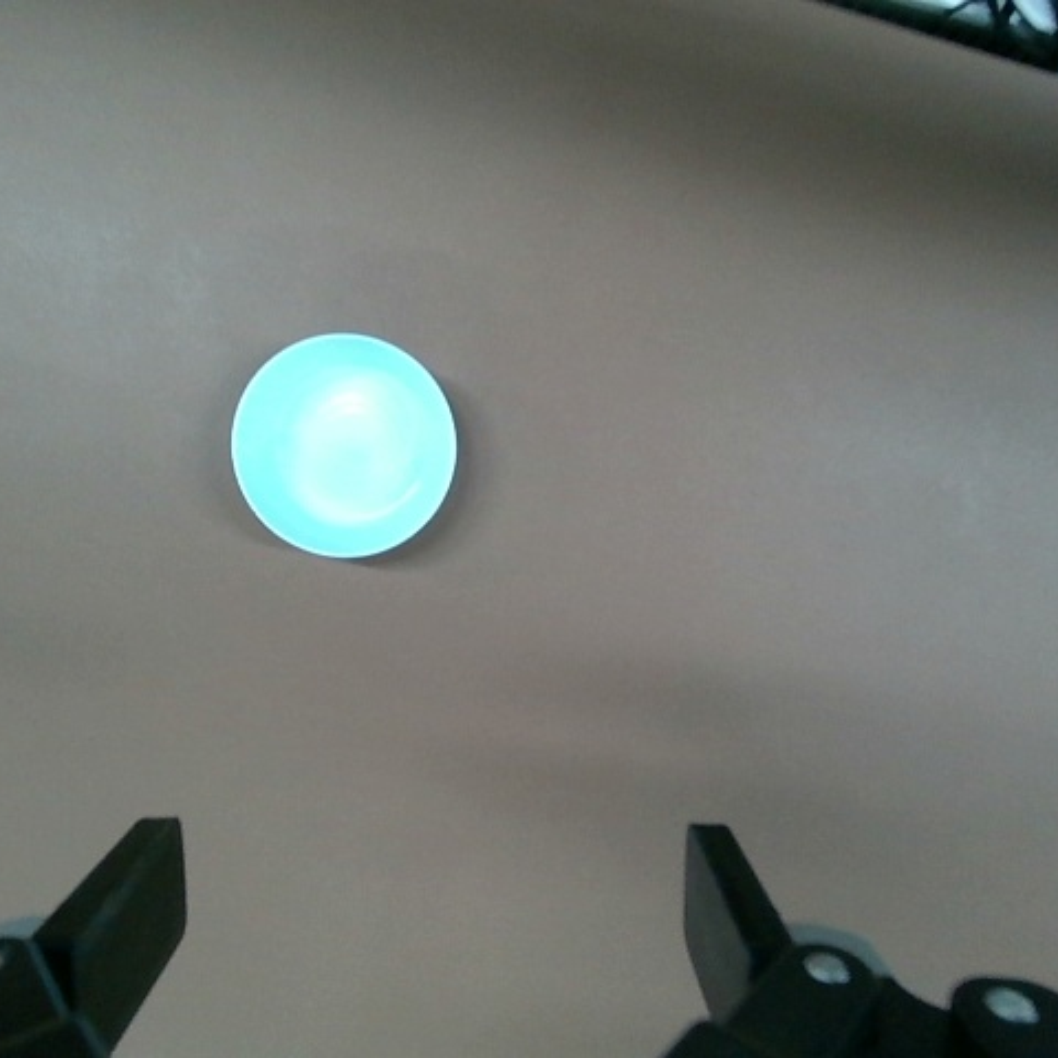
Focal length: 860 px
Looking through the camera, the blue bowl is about 0.49 meters away.
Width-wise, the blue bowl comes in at 0.12 meters.
